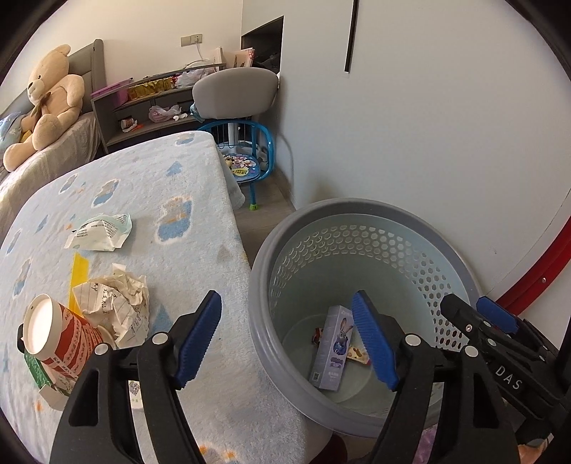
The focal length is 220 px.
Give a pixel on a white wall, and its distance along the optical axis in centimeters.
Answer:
(428, 125), 26.9 centimeters

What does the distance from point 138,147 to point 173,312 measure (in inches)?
18.85

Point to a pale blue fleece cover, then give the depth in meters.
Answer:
[178, 199], 0.285 meters

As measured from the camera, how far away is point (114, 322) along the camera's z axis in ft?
0.436

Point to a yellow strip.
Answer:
[80, 275]

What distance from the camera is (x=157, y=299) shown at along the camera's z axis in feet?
0.603

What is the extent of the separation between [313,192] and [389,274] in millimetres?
503

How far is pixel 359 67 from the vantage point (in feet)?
1.163

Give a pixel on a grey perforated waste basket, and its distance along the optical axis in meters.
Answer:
(385,250), 0.300 meters

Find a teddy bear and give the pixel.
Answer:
[49,100]

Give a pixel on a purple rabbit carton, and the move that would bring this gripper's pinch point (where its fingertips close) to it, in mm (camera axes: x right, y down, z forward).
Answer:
(331, 350), offset (76, 144, 203)

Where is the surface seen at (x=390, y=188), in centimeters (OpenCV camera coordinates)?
(21.2, -11.2, 40.5)

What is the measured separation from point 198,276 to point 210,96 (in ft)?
2.633

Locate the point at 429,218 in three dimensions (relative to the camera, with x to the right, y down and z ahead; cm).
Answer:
(25.1, -4.4, 32.6)

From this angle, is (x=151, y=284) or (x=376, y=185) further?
(x=376, y=185)

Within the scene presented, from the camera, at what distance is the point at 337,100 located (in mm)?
473

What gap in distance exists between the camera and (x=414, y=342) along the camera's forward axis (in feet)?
0.225

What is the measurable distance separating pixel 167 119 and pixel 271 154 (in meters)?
0.752

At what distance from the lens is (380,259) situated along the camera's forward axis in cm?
31.3

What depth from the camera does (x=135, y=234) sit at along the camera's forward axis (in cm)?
23.8

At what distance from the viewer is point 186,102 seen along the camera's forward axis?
3.724 ft

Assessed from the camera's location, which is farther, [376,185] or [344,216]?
[376,185]

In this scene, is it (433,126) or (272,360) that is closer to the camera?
(272,360)
